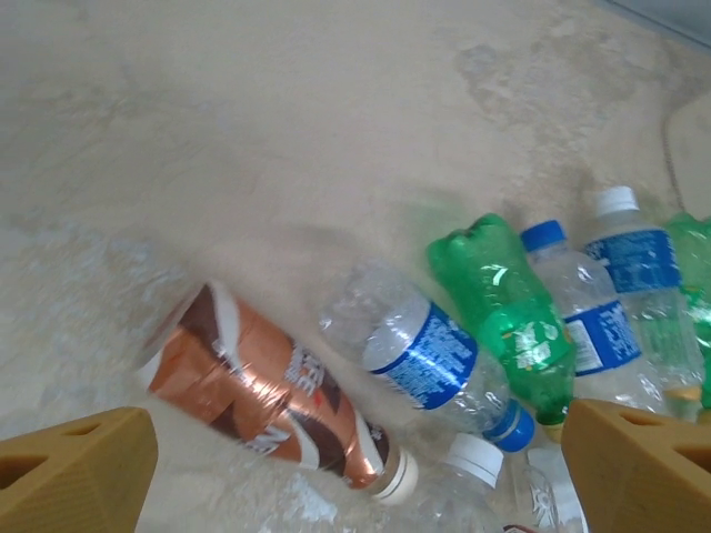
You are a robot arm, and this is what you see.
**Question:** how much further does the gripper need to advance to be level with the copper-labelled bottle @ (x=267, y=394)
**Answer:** 8.0 cm.

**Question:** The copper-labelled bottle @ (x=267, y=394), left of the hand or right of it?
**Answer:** Left.

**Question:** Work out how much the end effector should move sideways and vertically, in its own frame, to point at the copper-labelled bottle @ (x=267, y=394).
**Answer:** Left: 3.9 cm, down: 6.7 cm.

